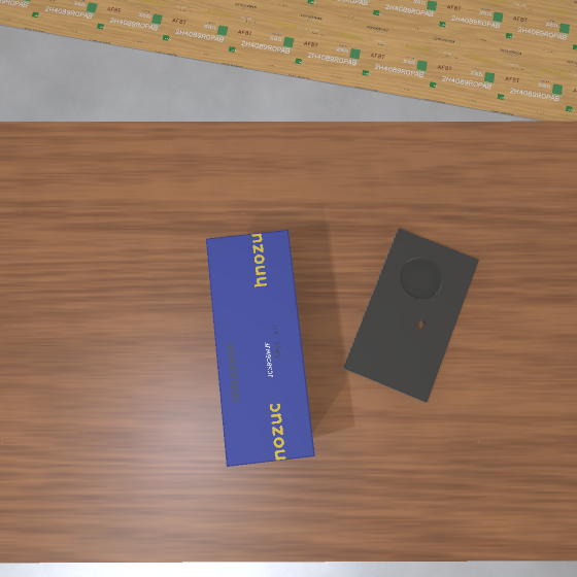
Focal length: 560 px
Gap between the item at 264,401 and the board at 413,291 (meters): 0.030
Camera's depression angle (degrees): 80
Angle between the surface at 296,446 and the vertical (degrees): 90
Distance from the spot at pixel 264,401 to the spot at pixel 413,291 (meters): 0.159
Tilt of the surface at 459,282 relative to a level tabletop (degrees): 0
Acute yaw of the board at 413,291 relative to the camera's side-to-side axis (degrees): 67
